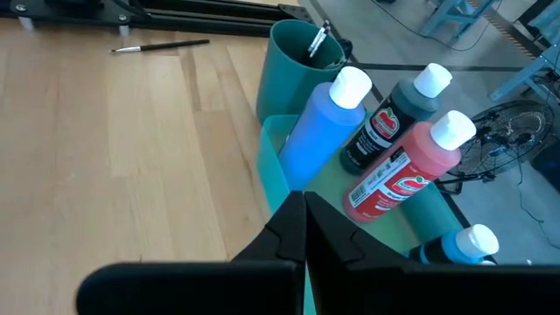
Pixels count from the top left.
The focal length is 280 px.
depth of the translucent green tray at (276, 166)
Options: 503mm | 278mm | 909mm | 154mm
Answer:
278mm
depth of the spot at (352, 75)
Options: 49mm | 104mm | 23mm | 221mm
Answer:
221mm
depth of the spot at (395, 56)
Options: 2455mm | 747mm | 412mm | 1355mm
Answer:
2455mm
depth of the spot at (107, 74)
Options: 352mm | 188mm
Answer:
352mm
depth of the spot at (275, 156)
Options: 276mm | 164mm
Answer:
276mm
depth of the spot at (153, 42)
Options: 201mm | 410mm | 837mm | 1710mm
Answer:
410mm
